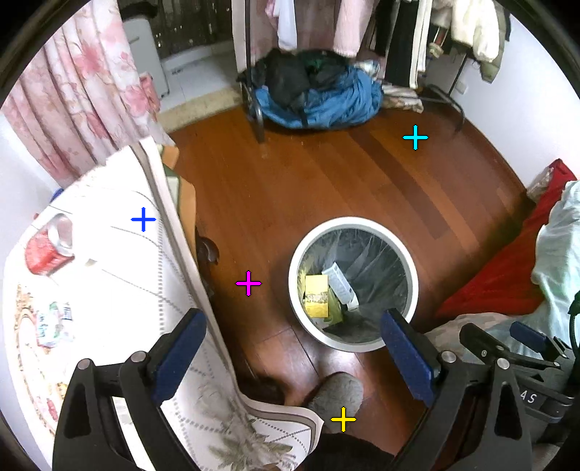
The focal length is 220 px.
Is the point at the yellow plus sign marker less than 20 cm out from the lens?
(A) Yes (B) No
(B)
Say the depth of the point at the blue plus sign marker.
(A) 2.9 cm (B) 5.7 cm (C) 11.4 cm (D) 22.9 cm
(D)
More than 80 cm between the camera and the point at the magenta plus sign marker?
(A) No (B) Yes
(A)
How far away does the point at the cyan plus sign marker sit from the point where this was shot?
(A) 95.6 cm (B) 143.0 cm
(A)
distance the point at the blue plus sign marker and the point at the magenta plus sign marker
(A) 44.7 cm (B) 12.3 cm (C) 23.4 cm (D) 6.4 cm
(A)
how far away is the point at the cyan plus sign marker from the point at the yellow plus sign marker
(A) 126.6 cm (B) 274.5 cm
(A)
